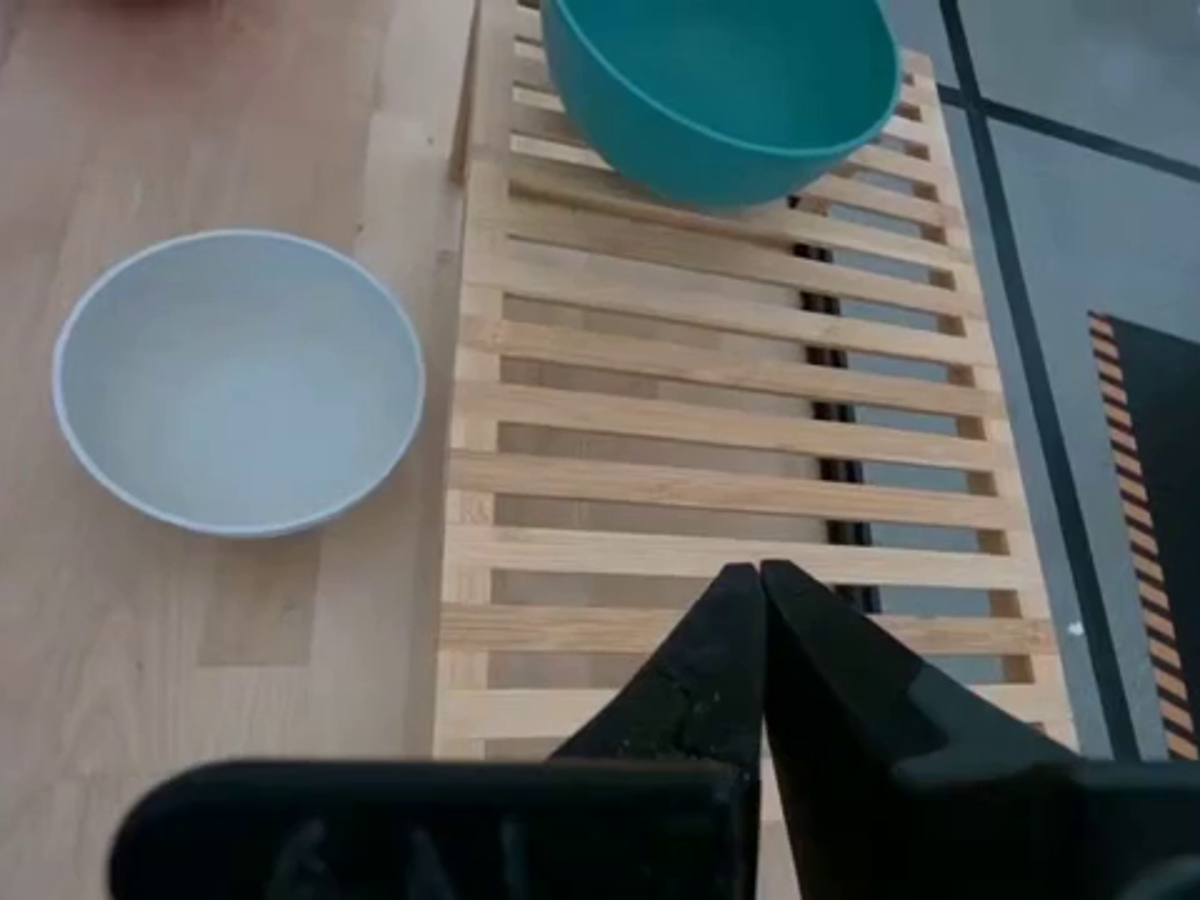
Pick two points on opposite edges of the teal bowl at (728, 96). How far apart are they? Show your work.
Real span ≈ 12.5 cm
Opposite edges: (566, 103), (893, 103)
Apparent span = 893 − 566 = 327 px
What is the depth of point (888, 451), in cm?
34.7
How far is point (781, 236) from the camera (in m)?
0.37
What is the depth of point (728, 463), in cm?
35.6
